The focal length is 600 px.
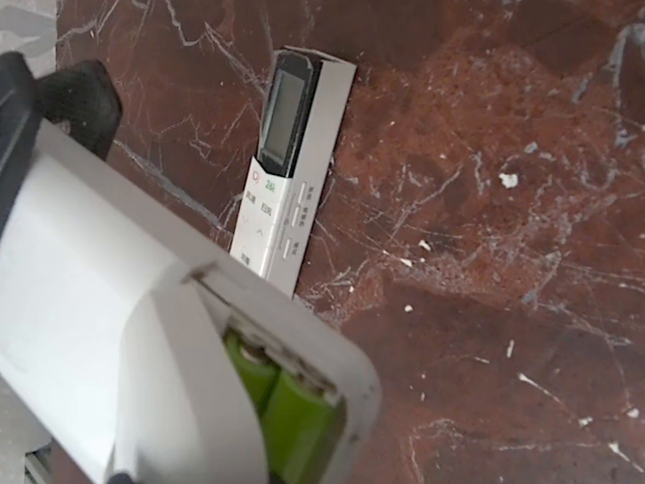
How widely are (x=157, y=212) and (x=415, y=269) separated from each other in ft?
0.517

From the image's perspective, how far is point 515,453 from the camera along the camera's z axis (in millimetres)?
235

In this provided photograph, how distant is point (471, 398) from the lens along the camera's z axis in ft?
0.809

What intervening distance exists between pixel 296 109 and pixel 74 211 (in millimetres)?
166

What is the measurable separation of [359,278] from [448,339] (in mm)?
48

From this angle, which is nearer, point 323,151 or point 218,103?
point 323,151

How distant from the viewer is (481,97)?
23.3 centimetres

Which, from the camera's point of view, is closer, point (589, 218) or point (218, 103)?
point (589, 218)

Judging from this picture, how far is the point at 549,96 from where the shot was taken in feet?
0.709

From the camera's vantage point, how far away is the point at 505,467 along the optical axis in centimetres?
23.9

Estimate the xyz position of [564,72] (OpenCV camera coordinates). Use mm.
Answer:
(75, -53, 212)

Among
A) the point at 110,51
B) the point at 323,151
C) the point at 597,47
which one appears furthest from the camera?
the point at 110,51

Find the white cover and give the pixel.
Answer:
[179,404]

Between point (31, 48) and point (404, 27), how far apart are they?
1.736ft

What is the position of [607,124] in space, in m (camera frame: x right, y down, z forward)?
(0.083, -0.035, 0.205)

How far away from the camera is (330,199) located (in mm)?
292

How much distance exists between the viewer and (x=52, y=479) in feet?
1.982

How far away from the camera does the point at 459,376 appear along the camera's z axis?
0.816ft
